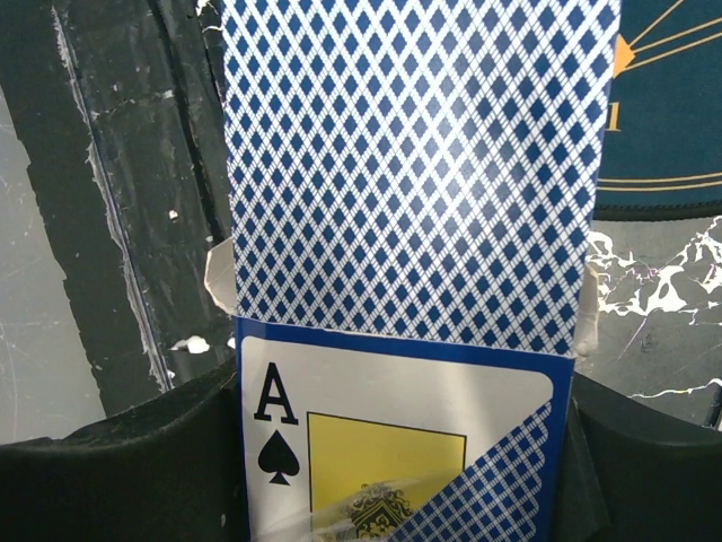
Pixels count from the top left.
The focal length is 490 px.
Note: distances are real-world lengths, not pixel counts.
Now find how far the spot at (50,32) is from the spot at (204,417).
Best guess: 35.4 cm.
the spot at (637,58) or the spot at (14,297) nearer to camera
It looks like the spot at (637,58) is nearer.
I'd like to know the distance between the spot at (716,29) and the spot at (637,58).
Somewhere around 4.1 cm.
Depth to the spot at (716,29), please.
24.6 cm or so.
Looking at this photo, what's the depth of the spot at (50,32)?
33.5 cm from the camera.
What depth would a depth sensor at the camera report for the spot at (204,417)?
It's roughly 8.5 cm from the lens.
